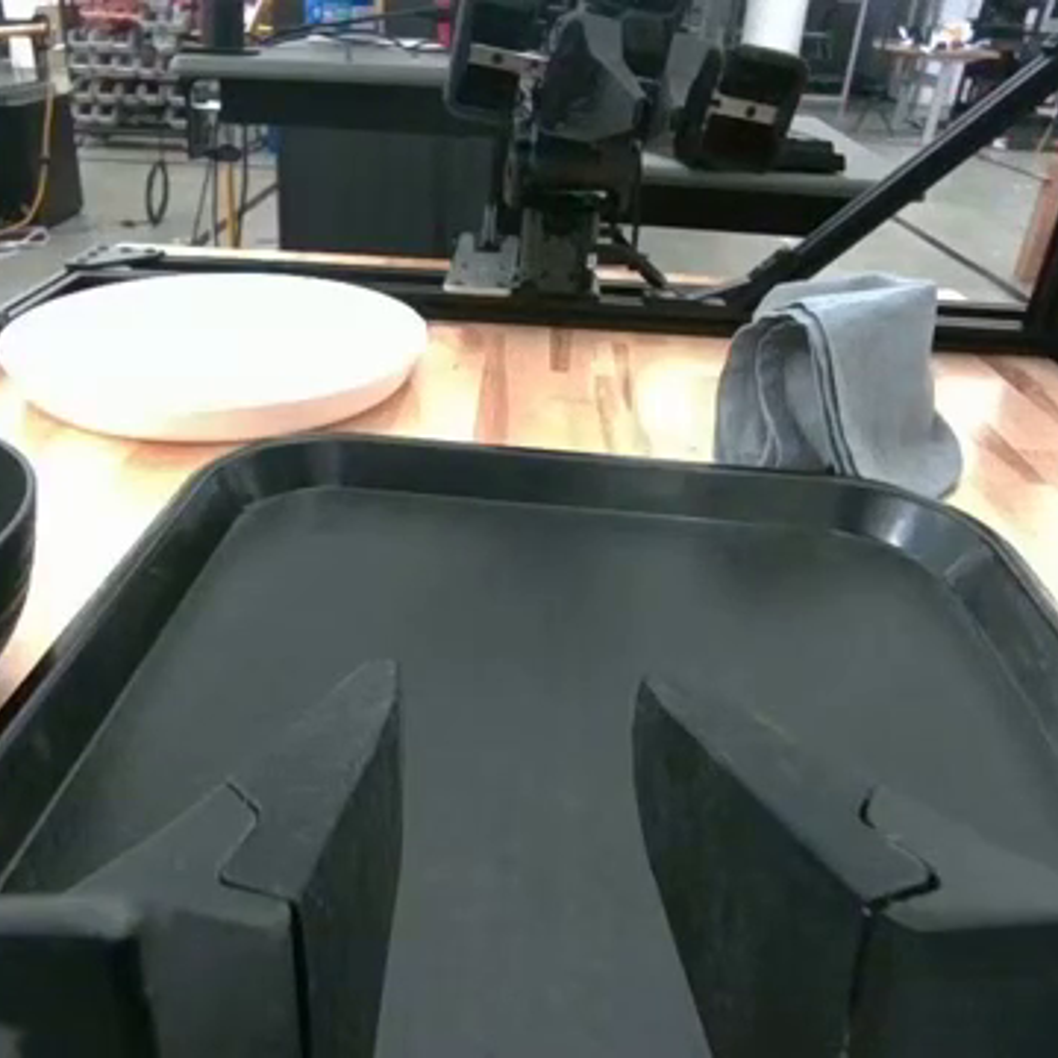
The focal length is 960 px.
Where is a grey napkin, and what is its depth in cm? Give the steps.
Location: (827, 386)
Opposite edges: (730, 357), (933, 389)
Apparent size = √((933 − 730)² + (389 − 357)²) = 206 px
Actual size ≈ 10.6 cm
Distance = focal length × actual size ÷ apparent size = 960 × 10.6 ÷ 206 = 49.4 cm
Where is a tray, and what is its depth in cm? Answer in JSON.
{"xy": [574, 589], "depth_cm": 39.9}
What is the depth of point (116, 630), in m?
0.333
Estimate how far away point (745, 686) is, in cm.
34.7
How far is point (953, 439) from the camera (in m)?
0.508
